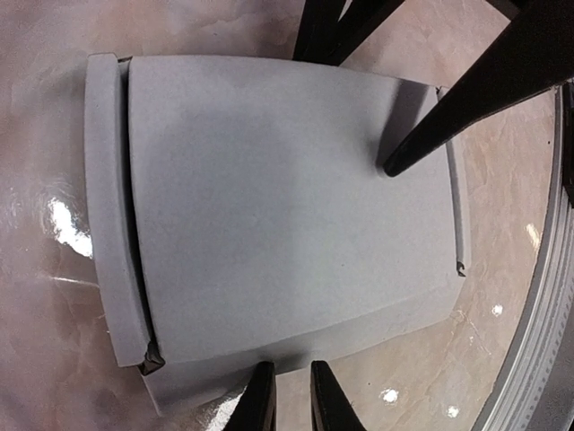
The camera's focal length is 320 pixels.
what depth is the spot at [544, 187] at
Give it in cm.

22.2

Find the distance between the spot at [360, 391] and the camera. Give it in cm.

12.8

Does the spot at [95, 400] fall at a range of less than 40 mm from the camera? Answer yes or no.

no

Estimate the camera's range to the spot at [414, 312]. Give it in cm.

11.5

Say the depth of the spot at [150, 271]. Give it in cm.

7.0

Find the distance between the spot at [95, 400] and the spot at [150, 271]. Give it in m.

0.062

